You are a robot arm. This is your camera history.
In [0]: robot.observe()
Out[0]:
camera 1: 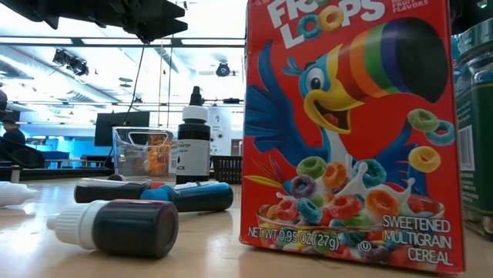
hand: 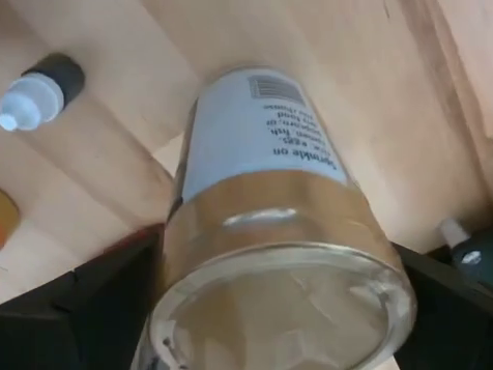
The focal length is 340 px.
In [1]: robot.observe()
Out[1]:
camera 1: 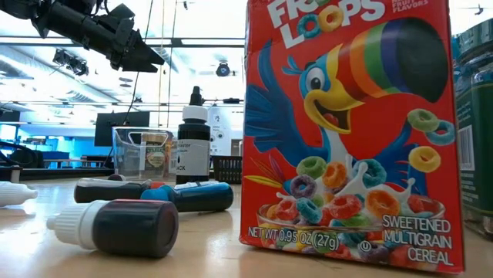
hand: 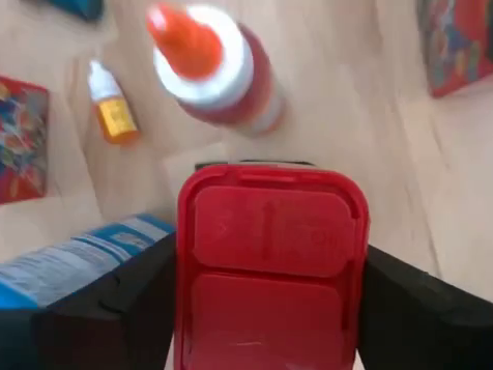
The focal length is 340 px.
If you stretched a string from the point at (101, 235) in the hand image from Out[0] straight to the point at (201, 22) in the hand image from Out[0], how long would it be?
The distance is about 0.139 metres.

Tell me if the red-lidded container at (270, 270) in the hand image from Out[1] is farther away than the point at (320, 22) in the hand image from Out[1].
No

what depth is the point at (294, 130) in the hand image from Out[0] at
I'd say 0.098 metres.

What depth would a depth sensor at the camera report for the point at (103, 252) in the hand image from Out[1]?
The camera is 0.128 metres from the point at (103, 252) in the hand image from Out[1].

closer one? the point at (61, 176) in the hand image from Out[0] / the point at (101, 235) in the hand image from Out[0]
Looks like the point at (61, 176) in the hand image from Out[0].

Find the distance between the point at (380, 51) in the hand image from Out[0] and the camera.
That's 0.148 metres.

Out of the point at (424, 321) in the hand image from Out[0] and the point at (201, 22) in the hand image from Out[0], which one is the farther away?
Farther: the point at (201, 22) in the hand image from Out[0]

